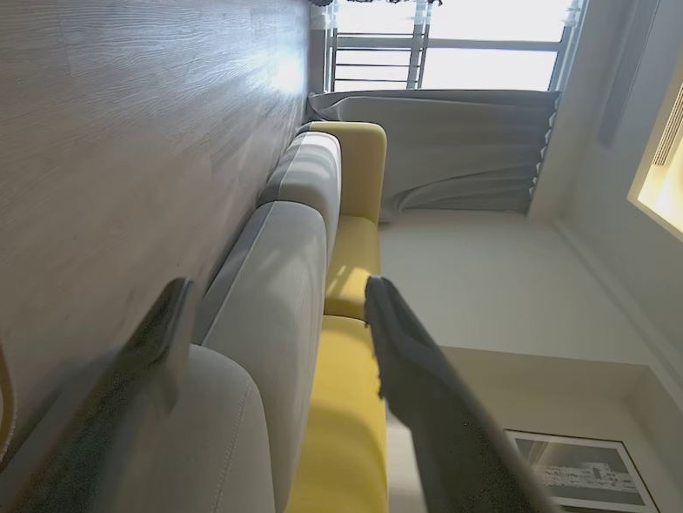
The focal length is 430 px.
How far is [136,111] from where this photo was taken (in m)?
0.84

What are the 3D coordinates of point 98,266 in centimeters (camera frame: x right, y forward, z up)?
(-45.4, 75.3, -1.9)

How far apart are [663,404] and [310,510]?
2328 millimetres

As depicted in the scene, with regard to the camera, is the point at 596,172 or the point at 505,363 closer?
the point at 505,363

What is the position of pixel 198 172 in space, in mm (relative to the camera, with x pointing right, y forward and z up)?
(-424, 1220, 251)

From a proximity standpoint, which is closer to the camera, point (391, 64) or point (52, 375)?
point (52, 375)

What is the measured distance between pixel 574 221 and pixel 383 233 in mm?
1910

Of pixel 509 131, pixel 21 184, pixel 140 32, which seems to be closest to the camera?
pixel 21 184

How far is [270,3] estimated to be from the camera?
6.363ft

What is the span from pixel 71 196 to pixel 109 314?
25.9 cm

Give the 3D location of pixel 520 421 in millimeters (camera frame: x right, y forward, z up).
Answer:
(1013, 2584, -937)

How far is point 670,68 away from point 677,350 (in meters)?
1.98

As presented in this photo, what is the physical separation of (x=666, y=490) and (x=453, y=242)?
199.8cm

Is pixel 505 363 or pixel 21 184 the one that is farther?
pixel 505 363

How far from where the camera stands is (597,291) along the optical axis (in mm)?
3363

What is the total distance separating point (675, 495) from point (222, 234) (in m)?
2.65

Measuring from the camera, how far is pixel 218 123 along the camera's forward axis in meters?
1.36

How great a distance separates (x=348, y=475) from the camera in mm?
1406

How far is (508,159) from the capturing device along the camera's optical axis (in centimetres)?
394.9

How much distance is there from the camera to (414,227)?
3803 mm

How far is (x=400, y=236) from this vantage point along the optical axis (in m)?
3.62

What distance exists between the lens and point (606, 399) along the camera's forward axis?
9.251 feet

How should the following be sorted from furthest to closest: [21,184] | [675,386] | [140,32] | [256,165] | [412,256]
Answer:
[412,256] → [675,386] → [256,165] → [140,32] → [21,184]
